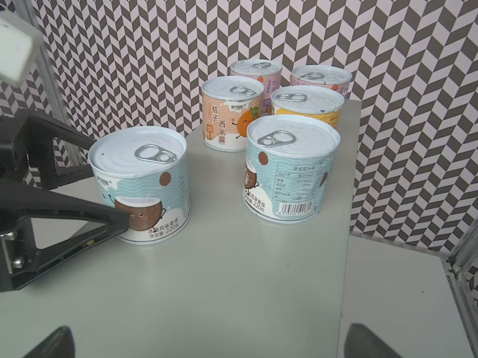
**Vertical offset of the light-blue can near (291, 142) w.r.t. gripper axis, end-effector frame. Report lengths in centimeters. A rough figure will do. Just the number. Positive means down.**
-3

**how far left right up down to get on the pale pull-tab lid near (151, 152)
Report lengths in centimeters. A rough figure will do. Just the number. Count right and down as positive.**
(-4, -2)

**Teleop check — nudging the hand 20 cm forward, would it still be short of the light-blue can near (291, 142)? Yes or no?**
no

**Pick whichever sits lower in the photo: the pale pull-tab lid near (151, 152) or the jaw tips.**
the jaw tips

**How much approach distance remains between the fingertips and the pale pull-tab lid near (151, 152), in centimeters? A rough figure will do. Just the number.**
14

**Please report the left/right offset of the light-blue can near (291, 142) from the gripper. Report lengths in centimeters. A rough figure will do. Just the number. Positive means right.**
7

